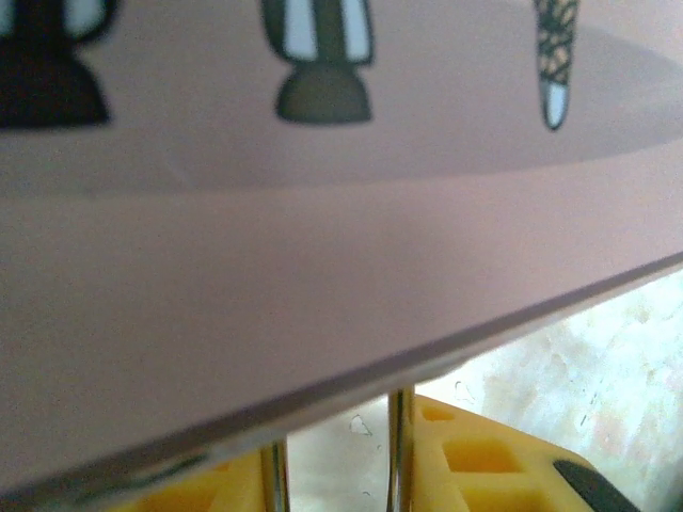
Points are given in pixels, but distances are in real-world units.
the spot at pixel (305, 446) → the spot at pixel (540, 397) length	0.133 metres.
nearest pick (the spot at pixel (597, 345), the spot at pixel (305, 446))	The spot at pixel (305, 446).
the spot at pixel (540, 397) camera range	0.207 metres.
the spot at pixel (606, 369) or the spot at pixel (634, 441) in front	The spot at pixel (606, 369).
